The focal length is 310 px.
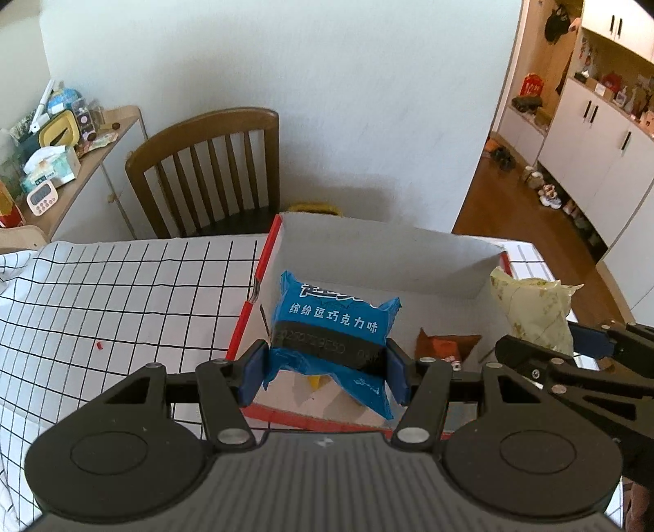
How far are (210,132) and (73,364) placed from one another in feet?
2.175

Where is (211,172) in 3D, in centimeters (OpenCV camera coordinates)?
(-33.7, -30.2, 84.6)

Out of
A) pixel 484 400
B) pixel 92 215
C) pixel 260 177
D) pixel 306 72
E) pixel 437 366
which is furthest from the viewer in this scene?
pixel 260 177

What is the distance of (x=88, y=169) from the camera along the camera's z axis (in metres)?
0.574

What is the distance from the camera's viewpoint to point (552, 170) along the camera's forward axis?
5.782ft

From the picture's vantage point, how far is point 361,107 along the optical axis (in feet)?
2.961

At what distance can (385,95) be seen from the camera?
86.9 cm

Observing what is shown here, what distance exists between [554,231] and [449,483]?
2.274 m

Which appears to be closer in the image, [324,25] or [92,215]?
[92,215]

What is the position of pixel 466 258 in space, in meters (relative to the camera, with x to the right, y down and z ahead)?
(0.174, -0.017, 0.344)

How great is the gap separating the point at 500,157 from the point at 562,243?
36.63 inches

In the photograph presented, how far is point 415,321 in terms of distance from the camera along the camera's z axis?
0.378 metres

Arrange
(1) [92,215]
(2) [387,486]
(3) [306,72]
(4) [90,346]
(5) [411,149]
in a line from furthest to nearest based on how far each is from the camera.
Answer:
(5) [411,149], (3) [306,72], (1) [92,215], (4) [90,346], (2) [387,486]

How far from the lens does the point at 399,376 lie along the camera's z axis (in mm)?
103

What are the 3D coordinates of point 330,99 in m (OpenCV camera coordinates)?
(0.023, -0.555, 0.873)

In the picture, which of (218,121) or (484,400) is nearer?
(484,400)

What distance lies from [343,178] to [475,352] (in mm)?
919

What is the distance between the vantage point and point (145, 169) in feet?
2.169

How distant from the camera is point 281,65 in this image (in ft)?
2.507

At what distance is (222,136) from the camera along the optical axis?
2.488ft

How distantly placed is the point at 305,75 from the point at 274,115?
0.193 m

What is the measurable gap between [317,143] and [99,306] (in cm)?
86.7

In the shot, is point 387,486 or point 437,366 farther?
point 437,366
